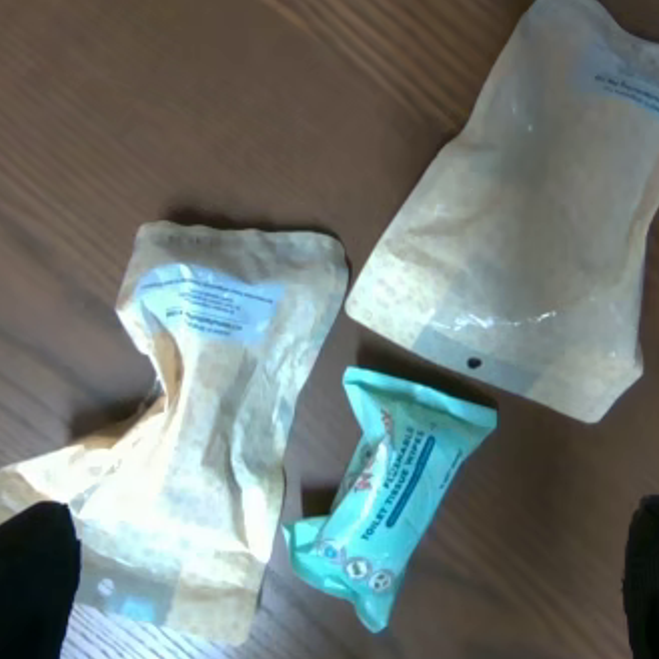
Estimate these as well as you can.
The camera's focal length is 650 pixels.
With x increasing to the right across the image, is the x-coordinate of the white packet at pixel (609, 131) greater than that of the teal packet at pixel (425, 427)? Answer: yes
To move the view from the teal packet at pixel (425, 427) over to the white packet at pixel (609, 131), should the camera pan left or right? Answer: right
